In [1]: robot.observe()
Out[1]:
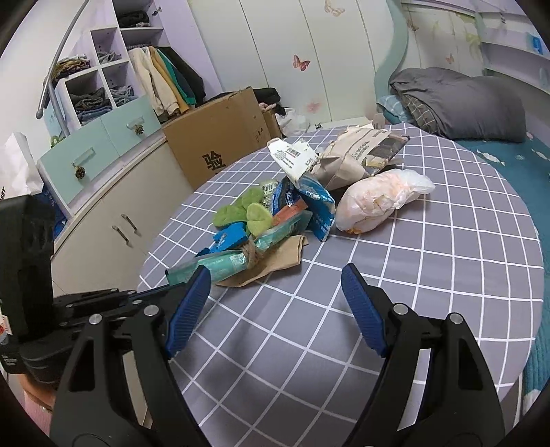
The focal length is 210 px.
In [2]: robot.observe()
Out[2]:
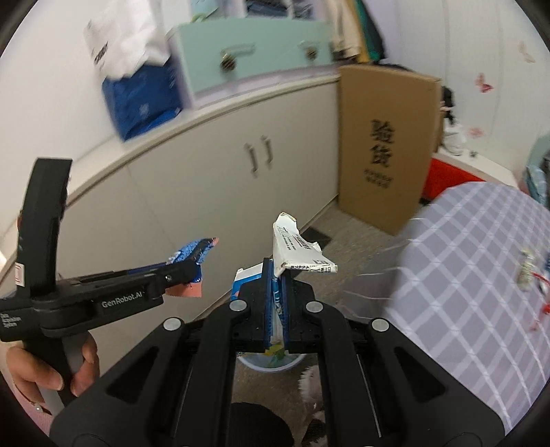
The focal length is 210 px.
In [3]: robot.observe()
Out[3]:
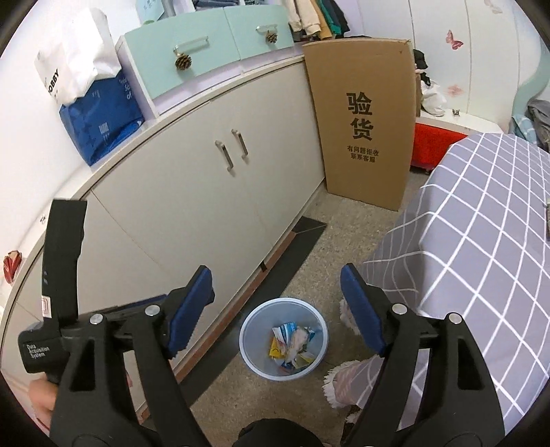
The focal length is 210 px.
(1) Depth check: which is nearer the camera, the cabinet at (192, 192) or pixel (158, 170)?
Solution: Pixel (158, 170)
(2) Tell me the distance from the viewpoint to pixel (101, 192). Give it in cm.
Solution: Roughly 35 cm
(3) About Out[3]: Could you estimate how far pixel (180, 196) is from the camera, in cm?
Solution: Roughly 53 cm
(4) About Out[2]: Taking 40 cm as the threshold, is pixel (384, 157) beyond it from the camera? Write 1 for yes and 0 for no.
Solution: 1
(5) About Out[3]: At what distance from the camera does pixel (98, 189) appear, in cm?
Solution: Roughly 34 cm
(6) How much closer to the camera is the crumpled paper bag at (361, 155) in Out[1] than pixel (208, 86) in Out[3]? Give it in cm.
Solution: 36 cm
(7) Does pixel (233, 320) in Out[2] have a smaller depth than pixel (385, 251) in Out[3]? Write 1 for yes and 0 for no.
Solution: 1
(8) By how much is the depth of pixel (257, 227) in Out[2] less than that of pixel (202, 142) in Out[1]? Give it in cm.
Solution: 13 cm
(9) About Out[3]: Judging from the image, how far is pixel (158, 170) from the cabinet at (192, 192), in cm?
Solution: Roughly 13 cm
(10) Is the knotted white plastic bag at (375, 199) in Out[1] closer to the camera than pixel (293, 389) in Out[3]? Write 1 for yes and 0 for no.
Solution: 1
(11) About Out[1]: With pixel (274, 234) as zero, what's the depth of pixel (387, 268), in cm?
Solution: Roughly -4 cm
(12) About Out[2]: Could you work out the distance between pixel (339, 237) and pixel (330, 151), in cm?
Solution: Roughly 46 cm
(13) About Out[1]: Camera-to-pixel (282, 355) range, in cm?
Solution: Roughly 14 cm
